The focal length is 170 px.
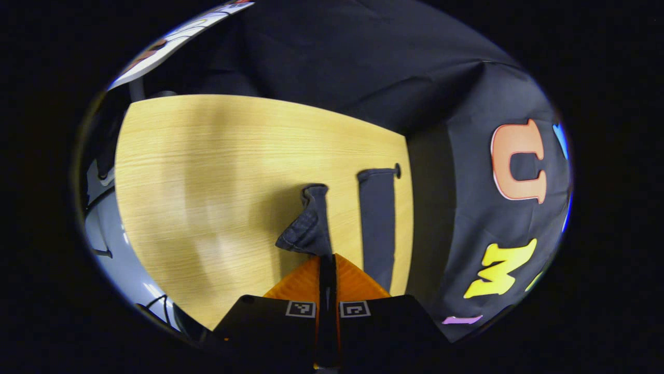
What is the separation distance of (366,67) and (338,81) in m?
0.138

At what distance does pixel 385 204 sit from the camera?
433 millimetres

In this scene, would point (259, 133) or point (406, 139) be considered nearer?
point (259, 133)

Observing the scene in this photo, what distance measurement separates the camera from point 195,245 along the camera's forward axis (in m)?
0.136

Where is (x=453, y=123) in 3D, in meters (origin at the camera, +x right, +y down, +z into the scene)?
(0.372, -0.233, 0.365)

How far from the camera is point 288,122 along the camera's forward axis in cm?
23.0

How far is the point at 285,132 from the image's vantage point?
228 millimetres

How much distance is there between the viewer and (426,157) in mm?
509

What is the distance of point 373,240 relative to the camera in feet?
1.303

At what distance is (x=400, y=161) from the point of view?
0.535m

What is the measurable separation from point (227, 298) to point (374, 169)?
415mm

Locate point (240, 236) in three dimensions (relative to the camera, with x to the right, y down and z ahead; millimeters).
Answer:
(-114, 66, 180)

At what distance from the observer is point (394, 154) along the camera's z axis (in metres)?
0.503

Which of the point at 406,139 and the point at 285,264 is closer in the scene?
the point at 285,264

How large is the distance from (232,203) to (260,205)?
3.9 centimetres

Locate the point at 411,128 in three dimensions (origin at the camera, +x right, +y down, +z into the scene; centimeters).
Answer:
(30.3, -26.7, 53.2)

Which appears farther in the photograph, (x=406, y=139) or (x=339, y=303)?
(x=406, y=139)

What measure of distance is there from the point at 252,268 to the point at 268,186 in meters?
0.133

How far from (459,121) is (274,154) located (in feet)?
1.703

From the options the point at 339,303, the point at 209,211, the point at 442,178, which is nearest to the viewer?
the point at 339,303

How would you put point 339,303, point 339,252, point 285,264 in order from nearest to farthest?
point 339,303
point 285,264
point 339,252

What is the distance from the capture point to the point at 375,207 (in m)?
0.398

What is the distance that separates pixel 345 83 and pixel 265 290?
0.742 meters
